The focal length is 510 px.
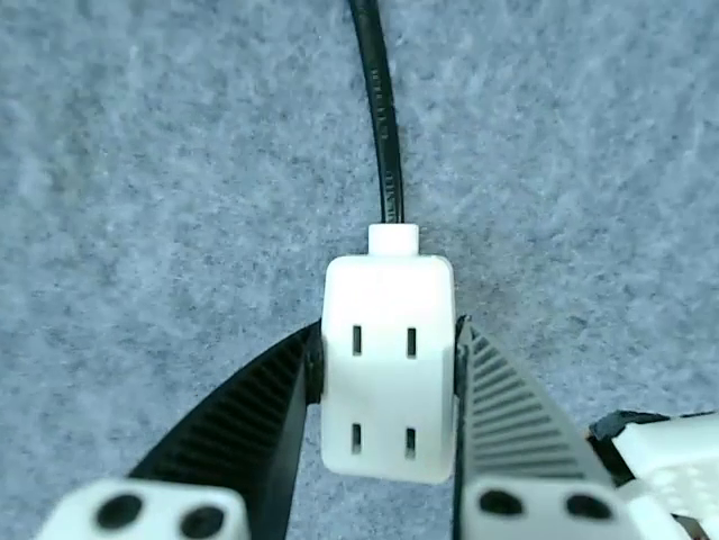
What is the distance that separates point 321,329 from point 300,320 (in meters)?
0.013

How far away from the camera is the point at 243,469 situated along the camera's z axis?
3.33 inches

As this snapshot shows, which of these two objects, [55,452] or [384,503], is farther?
[384,503]

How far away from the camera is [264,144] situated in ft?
0.359

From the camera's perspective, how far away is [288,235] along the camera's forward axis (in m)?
0.122

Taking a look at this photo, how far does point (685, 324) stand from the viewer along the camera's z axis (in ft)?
0.488

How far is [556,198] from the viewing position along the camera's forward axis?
12.3 centimetres

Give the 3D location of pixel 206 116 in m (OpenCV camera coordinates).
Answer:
(-0.032, -0.032, 0.105)

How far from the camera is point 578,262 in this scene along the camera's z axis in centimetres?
13.4

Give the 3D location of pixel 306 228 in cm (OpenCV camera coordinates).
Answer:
(-1.3, -1.0, 12.1)

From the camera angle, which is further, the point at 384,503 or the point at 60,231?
the point at 384,503

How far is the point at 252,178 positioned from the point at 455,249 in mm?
53

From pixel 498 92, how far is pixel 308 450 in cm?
11.9

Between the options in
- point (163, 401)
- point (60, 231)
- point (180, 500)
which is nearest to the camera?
point (180, 500)

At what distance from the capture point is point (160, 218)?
11.6 cm

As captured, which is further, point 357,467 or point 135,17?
point 357,467

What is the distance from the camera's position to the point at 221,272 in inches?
4.92

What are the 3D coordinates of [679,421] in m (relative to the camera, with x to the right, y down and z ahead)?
(0.104, 0.049, 0.165)

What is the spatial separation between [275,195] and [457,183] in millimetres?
42

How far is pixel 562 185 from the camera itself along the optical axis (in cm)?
12.2

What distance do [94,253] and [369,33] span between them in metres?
0.079

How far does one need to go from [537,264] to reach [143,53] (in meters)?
0.103

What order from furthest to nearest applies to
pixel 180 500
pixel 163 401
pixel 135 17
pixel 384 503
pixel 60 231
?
pixel 384 503 → pixel 163 401 → pixel 60 231 → pixel 135 17 → pixel 180 500
